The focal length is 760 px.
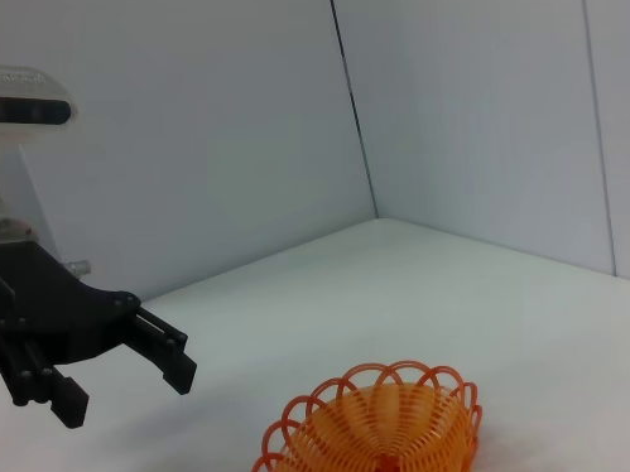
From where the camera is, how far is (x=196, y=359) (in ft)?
2.21

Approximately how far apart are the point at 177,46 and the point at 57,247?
10.21 inches

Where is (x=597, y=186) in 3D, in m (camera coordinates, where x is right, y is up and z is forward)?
(0.222, 0.039, 0.611)

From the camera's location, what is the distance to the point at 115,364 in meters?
0.71

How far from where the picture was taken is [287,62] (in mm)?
892

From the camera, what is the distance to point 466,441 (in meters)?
0.41

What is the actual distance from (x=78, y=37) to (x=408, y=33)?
34.2 cm

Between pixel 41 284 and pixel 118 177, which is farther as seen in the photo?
pixel 118 177

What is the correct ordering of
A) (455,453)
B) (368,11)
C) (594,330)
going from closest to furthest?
(455,453) < (594,330) < (368,11)

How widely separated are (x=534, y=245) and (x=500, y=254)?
0.04 m

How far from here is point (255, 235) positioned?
3.033ft

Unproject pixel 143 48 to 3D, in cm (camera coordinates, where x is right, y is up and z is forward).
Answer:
(-18.6, 20.3, 83.1)

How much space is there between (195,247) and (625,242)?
482 millimetres

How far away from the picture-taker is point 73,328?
42.4 cm

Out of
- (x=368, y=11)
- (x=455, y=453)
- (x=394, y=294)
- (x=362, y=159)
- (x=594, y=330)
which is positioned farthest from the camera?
(x=362, y=159)

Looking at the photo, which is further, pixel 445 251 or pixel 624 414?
pixel 445 251

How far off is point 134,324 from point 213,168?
1.485 feet

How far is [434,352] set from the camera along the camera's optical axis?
0.58m

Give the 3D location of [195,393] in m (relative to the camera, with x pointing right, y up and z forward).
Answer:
(-0.097, -0.127, 0.610)

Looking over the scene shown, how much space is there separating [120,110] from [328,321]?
0.34m

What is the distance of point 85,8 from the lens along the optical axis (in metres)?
0.80

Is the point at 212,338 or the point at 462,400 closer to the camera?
the point at 462,400

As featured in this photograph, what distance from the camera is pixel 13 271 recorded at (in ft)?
1.46
